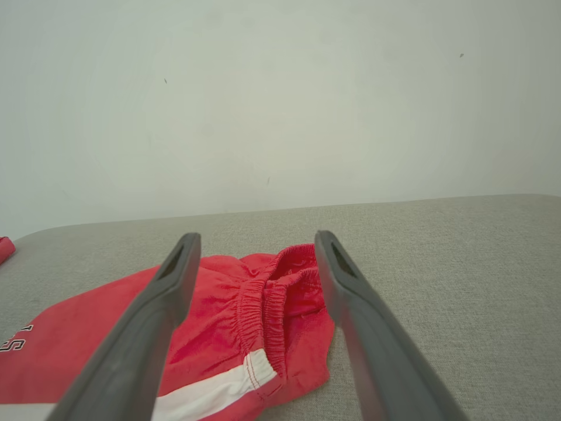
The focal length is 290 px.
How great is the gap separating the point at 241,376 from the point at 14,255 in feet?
1.80

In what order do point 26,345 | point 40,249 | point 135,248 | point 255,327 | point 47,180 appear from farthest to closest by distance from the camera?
point 47,180
point 40,249
point 135,248
point 26,345
point 255,327

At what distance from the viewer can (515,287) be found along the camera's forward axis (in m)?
0.26

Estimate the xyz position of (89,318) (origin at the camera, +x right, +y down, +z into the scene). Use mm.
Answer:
(-160, 90, 226)

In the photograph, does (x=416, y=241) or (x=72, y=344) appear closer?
(x=72, y=344)

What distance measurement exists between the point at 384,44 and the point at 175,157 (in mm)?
490

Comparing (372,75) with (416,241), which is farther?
(372,75)

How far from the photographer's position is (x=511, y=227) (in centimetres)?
35.3

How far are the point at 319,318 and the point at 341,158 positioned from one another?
458mm

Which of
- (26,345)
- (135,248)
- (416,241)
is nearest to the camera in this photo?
(26,345)

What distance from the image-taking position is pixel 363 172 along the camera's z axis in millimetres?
634

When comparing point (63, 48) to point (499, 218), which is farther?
point (63, 48)

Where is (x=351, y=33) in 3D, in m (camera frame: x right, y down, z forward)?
(0.128, -0.319, 0.545)

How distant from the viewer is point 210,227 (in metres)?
0.46

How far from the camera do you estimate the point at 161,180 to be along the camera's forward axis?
2.350 feet

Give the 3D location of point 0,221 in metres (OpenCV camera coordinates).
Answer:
(-0.895, 0.034, 0.860)

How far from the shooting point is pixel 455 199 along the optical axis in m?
0.46

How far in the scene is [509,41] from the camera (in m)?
0.51

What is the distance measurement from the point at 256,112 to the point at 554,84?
545mm

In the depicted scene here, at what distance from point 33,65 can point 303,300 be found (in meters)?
0.84

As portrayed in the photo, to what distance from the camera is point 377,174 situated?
63.1cm

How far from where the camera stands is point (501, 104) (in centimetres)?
54.9

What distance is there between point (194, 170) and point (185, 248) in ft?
2.06
